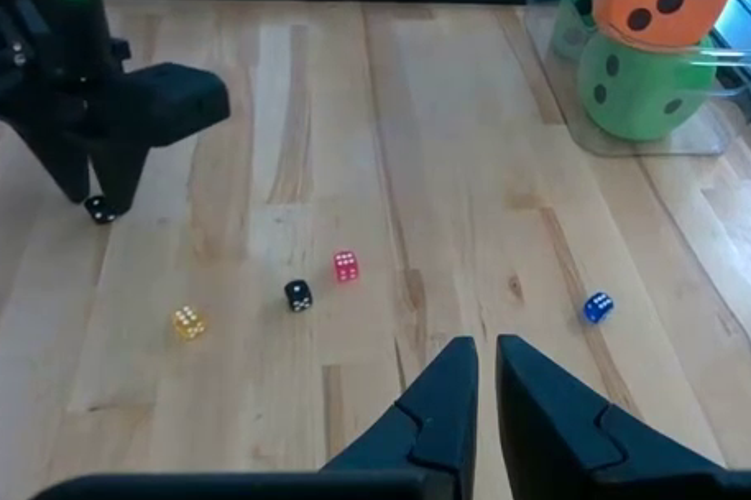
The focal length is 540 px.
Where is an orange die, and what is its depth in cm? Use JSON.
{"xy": [654, 13], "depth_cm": 36.8}
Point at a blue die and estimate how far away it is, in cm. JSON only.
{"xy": [600, 303], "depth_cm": 34.1}
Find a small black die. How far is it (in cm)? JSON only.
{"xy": [296, 288], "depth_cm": 32.2}
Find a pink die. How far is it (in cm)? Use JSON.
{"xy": [344, 262], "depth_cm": 34.3}
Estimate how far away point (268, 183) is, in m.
0.387
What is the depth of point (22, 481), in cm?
25.4
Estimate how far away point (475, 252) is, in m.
0.371
